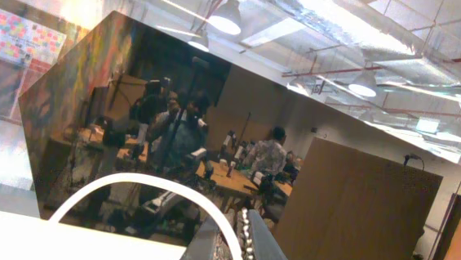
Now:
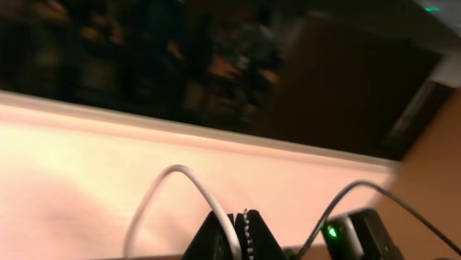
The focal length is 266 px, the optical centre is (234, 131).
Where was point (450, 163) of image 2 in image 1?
out of view
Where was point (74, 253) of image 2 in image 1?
out of view
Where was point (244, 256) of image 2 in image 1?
on the gripper
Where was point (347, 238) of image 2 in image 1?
out of view
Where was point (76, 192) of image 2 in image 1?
out of view
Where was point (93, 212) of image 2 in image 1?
out of view
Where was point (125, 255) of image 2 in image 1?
out of view
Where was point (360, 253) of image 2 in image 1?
out of view
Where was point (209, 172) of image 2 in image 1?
out of view
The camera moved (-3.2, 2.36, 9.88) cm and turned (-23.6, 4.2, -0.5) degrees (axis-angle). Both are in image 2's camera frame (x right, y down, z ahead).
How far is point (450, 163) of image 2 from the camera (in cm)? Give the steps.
Same point in image 1: out of view, so can't triangulate
Depth ≈ 78.3 cm
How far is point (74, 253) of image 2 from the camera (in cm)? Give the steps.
Same point in image 1: out of view, so can't triangulate
Depth ≈ 60.6 cm
